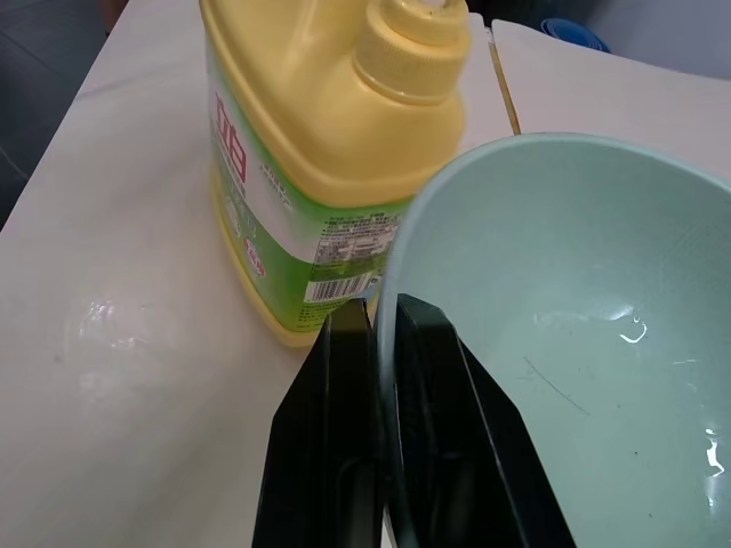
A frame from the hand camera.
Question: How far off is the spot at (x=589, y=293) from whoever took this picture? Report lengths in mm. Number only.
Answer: 141

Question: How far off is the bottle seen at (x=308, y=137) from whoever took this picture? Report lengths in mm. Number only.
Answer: 117

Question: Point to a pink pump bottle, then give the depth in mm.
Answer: No pink pump bottle in view

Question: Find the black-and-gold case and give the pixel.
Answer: No black-and-gold case in view

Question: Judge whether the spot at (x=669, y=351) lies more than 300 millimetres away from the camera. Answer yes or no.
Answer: No

